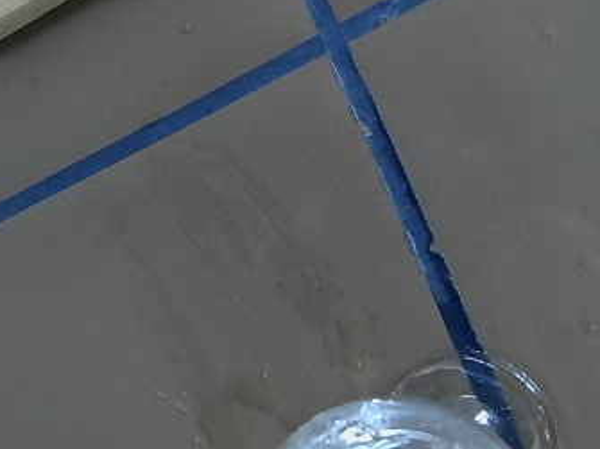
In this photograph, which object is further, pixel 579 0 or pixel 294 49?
pixel 294 49

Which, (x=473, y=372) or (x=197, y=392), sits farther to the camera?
(x=197, y=392)

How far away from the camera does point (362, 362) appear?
36.9 cm

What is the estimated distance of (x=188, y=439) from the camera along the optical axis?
392 mm

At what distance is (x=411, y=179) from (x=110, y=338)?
166 millimetres

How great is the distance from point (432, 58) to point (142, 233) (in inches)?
6.24

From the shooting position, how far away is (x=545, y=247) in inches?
13.71

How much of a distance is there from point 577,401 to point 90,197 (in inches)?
9.42

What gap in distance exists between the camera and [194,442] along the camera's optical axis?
0.391m

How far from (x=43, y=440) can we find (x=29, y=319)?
63 millimetres

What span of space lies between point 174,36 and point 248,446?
19.8 cm

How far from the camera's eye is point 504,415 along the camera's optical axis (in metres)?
0.351

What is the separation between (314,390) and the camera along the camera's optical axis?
37.5 cm

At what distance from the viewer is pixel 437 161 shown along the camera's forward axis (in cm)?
36.1

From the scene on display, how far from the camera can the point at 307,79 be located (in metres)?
0.379

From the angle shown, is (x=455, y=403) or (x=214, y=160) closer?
(x=455, y=403)

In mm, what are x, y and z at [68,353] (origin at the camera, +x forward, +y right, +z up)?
(412, -117, -66)

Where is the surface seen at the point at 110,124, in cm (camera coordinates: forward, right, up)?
(40.8, -9.5, 5.1)

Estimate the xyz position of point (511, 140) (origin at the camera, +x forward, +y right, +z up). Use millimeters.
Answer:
(353, 86, 35)

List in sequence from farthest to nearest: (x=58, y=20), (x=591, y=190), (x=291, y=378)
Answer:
(x=58, y=20) → (x=291, y=378) → (x=591, y=190)

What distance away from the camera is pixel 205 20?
39.4 cm

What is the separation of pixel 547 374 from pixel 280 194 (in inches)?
5.30

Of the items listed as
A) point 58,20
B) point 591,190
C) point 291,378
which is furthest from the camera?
point 58,20
